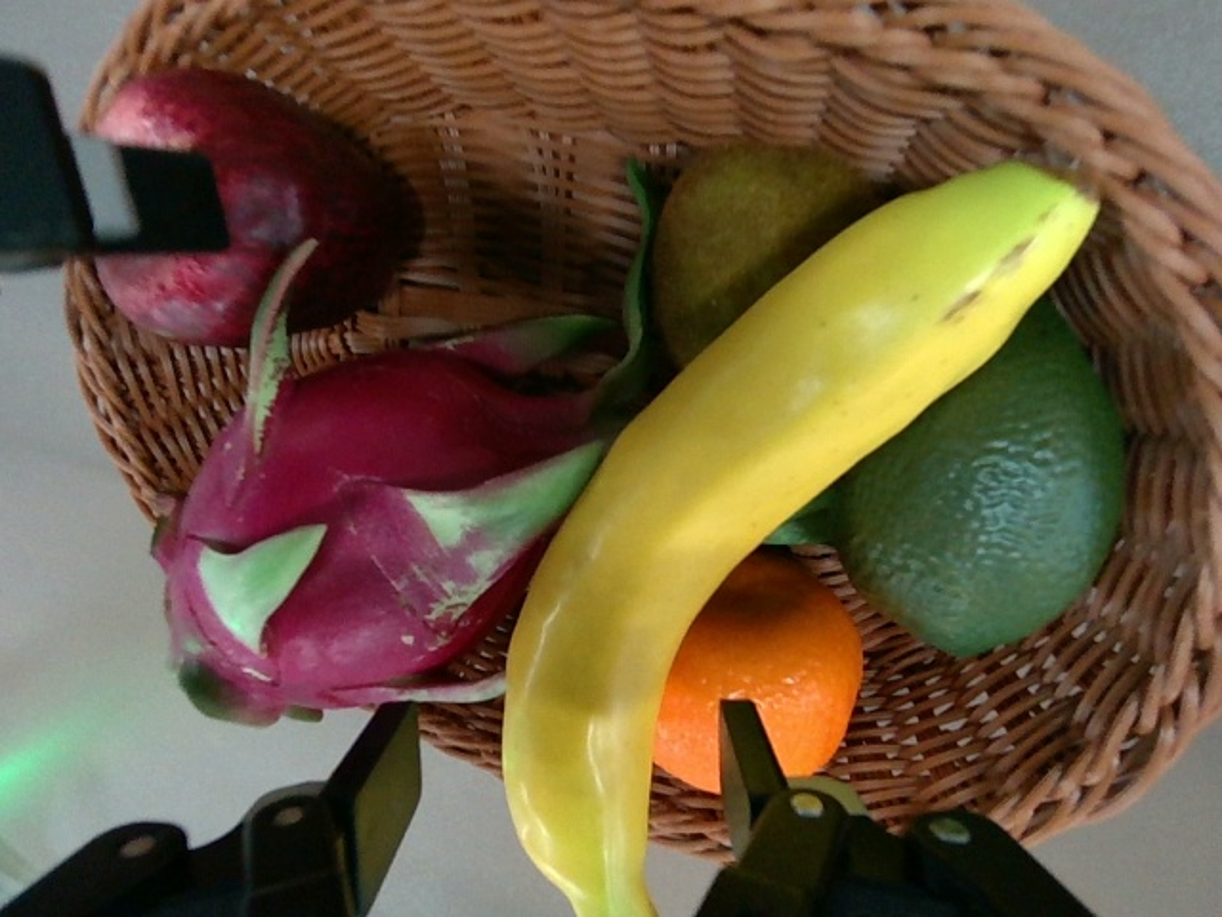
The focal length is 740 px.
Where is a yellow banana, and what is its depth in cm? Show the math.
Position in the image: (764, 459)
Edges: (525, 848), (952, 180)
Apparent size = sqrt((952 - 525)^2 + (848 - 180)^2) = 793 px
Physical size ≈ 17.2 cm
Distance = focal length * physical size / apparent size = 740 * 17.2 / 793 = 16.1 cm
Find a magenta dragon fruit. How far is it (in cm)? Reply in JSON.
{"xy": [365, 495], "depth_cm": 18.5}
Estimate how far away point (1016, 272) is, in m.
0.129
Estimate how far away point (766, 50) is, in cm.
15.4
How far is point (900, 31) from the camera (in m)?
0.138
